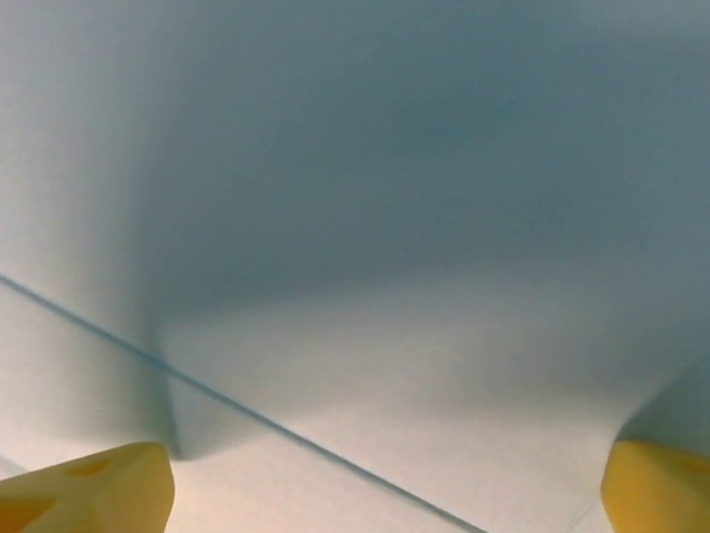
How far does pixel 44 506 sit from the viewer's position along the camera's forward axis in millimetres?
71

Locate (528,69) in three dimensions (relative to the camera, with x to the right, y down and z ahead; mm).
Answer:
(26, -29, 75)

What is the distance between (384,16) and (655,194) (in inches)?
1.97

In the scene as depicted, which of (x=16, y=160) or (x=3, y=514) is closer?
(x=3, y=514)

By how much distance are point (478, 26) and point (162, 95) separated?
0.052m

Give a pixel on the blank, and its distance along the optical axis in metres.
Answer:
(392, 351), 0.091 metres

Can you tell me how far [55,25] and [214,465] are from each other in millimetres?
84

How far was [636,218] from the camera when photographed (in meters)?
0.078

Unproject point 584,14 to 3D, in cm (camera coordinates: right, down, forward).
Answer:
(3.3, -3.7, 7.3)

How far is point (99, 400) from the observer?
0.104m

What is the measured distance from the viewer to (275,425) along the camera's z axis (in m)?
0.099

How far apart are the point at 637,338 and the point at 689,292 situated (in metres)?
0.011

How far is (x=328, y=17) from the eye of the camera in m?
0.079

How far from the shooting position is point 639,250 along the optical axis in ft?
0.261

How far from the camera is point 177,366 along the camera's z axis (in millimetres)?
99

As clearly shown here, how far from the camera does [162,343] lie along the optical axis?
9.8 centimetres
